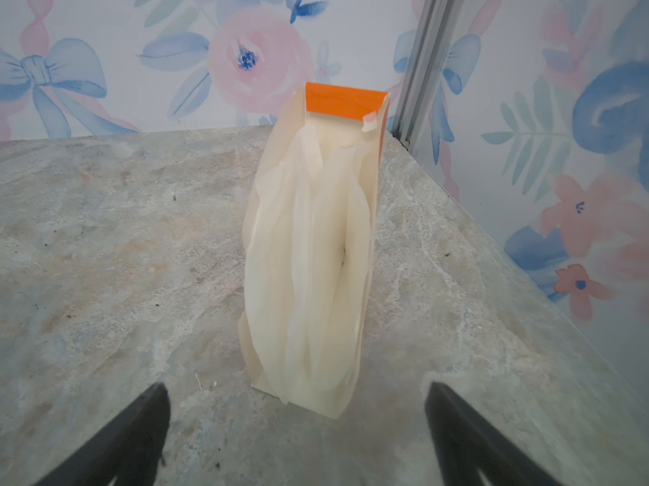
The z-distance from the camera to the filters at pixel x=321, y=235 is 12.2 cm.
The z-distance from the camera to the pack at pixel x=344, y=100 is 16.0 cm.
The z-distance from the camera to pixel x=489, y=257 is 27.3 cm.
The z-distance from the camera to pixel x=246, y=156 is 35.3 cm.
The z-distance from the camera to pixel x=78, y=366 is 16.2 cm.
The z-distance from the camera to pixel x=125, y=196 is 27.6 cm.
